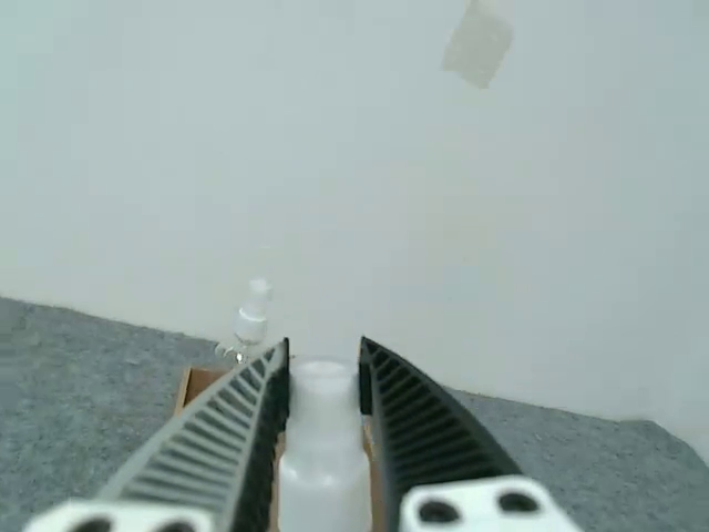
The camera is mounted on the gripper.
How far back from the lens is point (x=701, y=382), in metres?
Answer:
roughly 0.725 m
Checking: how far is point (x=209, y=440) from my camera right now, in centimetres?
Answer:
roughly 9.0 cm
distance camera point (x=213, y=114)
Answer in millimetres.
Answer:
roughly 456 mm
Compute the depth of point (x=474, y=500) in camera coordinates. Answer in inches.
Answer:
roughly 2.9 in
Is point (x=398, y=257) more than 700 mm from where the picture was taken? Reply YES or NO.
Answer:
NO
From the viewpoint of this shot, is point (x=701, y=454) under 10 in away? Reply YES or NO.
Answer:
NO
